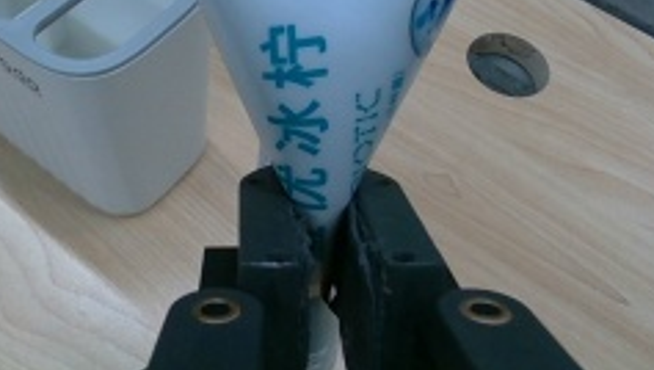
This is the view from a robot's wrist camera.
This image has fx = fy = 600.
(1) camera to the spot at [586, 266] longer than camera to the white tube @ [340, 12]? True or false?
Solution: True.
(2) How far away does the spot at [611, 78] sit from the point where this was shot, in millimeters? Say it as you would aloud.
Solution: Three hundred seventy-six millimetres.
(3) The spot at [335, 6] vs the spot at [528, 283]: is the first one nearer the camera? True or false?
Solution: True.
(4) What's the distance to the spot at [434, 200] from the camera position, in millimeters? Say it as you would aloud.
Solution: Three hundred thirteen millimetres.
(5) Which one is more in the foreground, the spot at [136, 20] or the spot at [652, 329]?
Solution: The spot at [136, 20].
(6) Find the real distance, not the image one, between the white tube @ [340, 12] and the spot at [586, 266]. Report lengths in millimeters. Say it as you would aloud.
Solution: Two hundred seventy-five millimetres.
